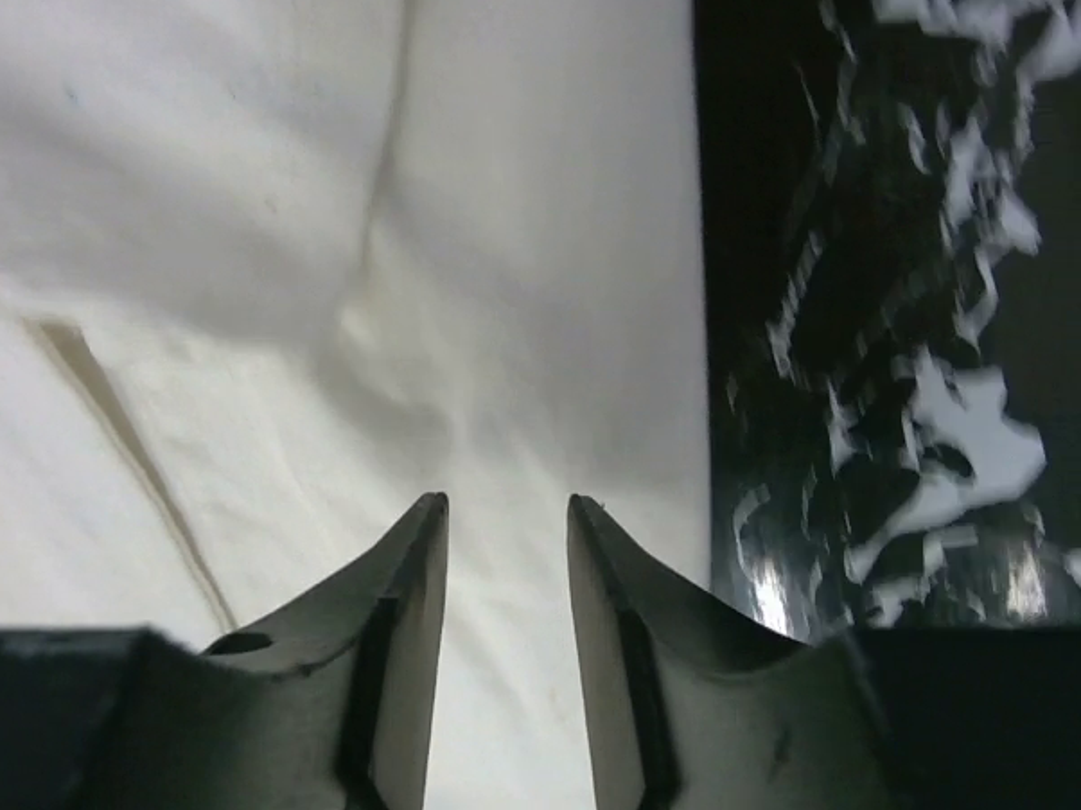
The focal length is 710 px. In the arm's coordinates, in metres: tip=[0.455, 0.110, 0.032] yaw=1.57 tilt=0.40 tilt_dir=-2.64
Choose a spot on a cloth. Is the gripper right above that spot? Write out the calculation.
Cloth: pixel (304, 254)
Where the gripper would land: (521, 462)
Gap right in the image ~ -0.045 m
Gap up in the image ~ 0.049 m
Image right, in the arm's axes = (cos(yaw), sin(yaw)) = (cos(1.57), sin(1.57)) = (0.001, 1.000)
Image up, in the arm's axes = (-sin(yaw), cos(yaw)) = (-1.000, 0.001)
Move = gap right * image right + gap up * image up = -0.045 * (0.001, 1.000) + 0.049 * (-1.000, 0.001) = (-0.049, -0.045) m
New position = tip + move = (0.455, 0.110) + (-0.049, -0.045) = (0.406, 0.065) m
Length of the move = sqrt((-0.049)**2 + (-0.045)**2) = 0.067 m
Lined up (within 0.02 m)? 0.067 >= 0.02, so no
